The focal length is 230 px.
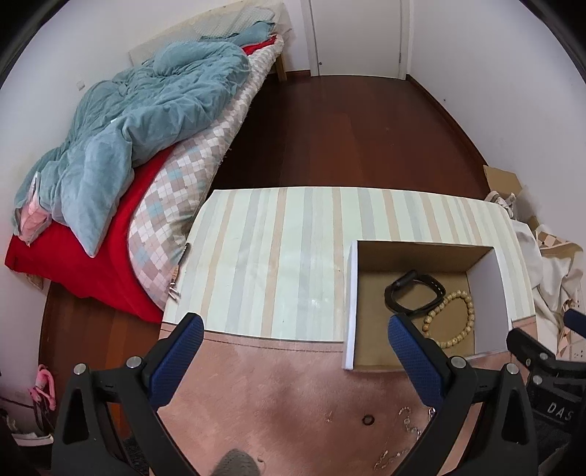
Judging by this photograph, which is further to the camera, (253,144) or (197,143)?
(253,144)

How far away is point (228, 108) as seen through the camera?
0.566m

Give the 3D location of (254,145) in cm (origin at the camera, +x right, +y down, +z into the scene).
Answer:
(-22.4, -57.2, 114.5)

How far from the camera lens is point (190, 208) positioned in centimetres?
40.0

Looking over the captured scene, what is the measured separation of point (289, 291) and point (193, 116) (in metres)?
0.442

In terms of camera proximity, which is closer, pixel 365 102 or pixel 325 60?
pixel 365 102

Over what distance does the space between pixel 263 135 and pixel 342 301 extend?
1.202 meters

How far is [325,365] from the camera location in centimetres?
22.3

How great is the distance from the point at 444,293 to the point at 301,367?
18.8 cm

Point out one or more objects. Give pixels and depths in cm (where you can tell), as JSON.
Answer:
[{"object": "small ring", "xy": [367, 419]}, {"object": "beads", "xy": [454, 319], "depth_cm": 21.8}, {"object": "band", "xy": [414, 293]}, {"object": "box", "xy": [352, 293], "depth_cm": 18.8}, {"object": "teal quilt", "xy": [147, 120], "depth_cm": 31.4}]

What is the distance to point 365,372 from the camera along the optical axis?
0.693ft

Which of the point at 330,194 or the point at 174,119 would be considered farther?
the point at 174,119

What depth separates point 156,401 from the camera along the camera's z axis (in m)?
0.055

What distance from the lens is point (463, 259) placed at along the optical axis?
21.2 cm

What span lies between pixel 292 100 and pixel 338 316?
65.59 inches

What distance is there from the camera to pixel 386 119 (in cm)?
117.3

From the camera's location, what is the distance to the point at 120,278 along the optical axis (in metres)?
0.328

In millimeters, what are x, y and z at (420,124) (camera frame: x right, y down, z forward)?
(823, -811, 1137)
